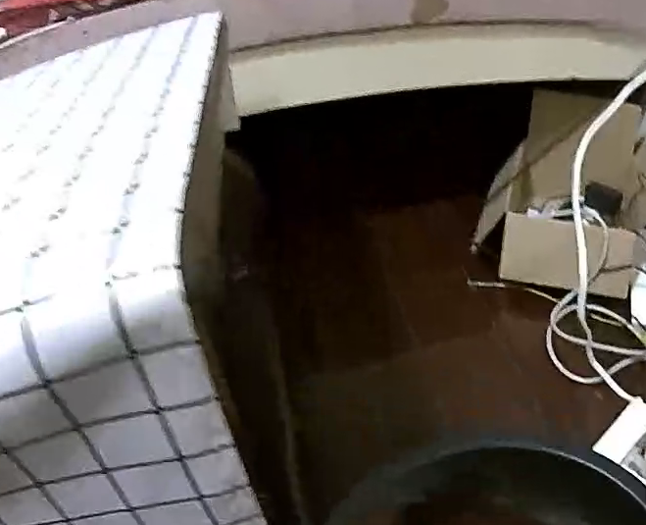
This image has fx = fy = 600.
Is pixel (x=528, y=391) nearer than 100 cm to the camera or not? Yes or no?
yes
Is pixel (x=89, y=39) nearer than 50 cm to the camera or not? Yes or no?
no
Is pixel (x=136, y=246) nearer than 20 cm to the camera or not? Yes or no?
no
